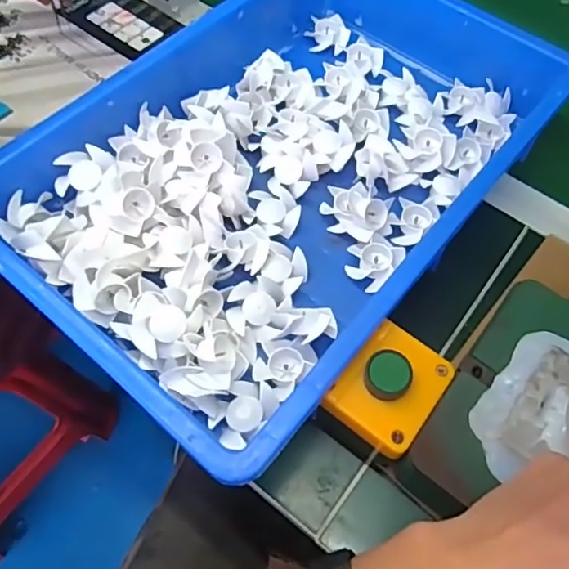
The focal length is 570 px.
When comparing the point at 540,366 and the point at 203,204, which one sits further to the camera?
the point at 203,204

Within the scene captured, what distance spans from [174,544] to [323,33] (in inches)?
20.35

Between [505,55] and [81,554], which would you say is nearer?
[505,55]

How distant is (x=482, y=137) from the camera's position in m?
0.491

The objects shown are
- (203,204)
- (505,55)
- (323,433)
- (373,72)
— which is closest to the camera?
(323,433)

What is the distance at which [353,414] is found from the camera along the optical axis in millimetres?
345

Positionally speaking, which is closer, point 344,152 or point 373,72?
point 344,152

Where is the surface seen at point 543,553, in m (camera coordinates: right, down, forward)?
(0.117, 0.121, 0.257)

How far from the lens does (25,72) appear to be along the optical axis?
56.6cm

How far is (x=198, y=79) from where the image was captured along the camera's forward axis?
509mm

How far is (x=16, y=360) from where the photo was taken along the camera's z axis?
2.495ft

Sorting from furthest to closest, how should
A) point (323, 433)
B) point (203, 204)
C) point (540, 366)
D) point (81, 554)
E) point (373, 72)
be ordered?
point (81, 554) > point (373, 72) > point (203, 204) > point (323, 433) > point (540, 366)

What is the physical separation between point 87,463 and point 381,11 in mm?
971

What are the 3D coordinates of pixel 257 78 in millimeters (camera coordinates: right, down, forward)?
(-24, -187, 504)

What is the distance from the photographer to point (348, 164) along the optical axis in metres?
0.484

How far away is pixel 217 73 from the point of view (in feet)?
1.704

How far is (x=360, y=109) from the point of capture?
0.503 metres

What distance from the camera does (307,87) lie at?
50.7cm

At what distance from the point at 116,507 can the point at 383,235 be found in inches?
36.46

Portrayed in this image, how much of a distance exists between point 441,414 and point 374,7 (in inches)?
16.48

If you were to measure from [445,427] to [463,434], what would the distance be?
11mm

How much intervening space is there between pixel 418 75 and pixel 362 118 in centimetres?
10.4

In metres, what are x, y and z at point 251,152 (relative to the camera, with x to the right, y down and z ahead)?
(-0.028, -0.116, 0.493)
